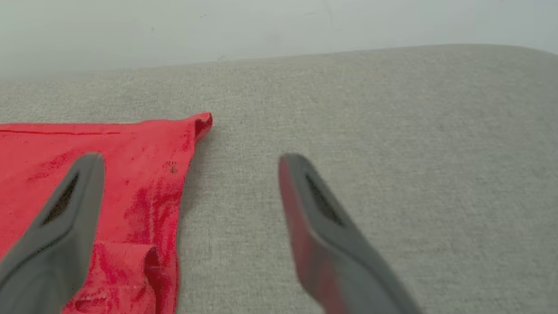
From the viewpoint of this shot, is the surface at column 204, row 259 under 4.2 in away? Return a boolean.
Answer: false
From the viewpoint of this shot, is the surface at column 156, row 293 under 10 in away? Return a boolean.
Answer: true
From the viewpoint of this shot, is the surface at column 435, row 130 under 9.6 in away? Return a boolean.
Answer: false
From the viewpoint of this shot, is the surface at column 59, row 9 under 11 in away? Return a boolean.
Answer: false
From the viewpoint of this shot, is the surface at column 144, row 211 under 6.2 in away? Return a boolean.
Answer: false
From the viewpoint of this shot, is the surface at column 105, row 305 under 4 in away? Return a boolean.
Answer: false
